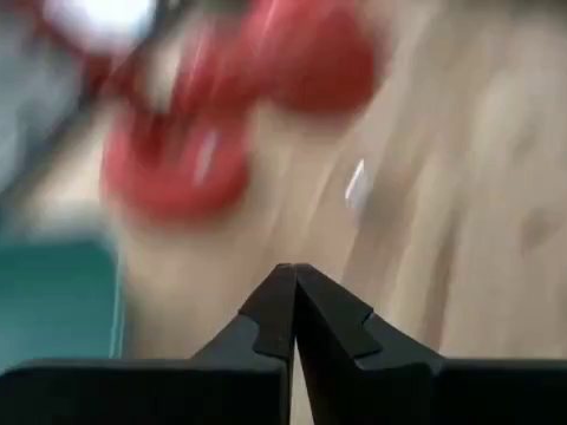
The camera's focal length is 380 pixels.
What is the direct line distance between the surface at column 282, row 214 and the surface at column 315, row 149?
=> About 8.7 cm.
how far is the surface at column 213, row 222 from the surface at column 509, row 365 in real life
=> About 33.1 cm.
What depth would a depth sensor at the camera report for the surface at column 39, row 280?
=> About 30.9 cm.
